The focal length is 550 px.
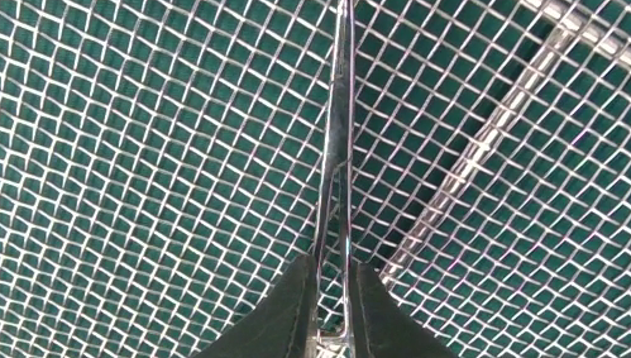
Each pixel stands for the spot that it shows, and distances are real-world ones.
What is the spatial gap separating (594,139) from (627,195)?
1.7cm

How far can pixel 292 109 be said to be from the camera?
132mm

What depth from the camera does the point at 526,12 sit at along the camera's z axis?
4.58 inches

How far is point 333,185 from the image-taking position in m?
0.140

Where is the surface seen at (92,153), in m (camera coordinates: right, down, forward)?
(-0.057, -0.006, 0.143)

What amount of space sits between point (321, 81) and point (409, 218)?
0.139ft

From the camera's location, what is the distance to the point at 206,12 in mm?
124

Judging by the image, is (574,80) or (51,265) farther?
(51,265)

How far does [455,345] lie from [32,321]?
0.131 metres

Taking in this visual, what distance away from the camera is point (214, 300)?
161 millimetres

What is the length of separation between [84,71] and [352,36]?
0.065 metres

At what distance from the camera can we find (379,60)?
124 mm

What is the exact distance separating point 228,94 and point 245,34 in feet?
0.049

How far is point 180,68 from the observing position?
5.16 inches

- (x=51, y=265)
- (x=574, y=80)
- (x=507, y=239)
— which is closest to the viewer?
(x=574, y=80)

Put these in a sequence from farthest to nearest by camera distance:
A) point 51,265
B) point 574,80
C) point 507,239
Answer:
1. point 51,265
2. point 507,239
3. point 574,80

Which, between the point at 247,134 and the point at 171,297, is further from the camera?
the point at 171,297

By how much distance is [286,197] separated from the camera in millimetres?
143

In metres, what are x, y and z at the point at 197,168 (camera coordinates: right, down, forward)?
(-0.030, -0.002, 0.142)

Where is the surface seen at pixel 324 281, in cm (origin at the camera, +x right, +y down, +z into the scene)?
(0.3, 2.9, 15.3)

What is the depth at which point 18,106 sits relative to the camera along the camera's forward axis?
139 mm

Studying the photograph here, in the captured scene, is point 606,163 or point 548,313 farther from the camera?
point 548,313

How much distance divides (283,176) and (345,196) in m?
0.017
